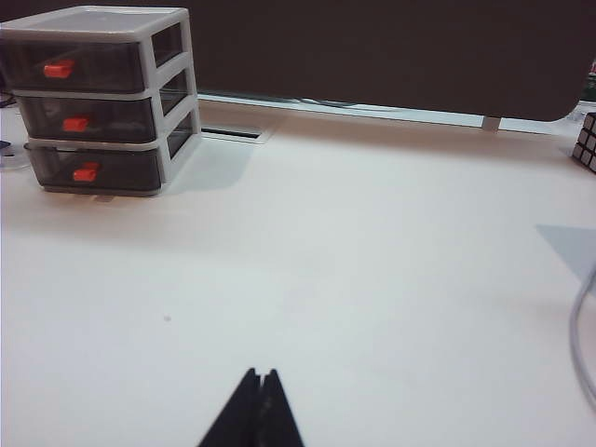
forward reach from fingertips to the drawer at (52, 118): 33.2 centimetres.
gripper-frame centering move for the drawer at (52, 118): Left: 23.8 centimetres; down: 4.7 centimetres.
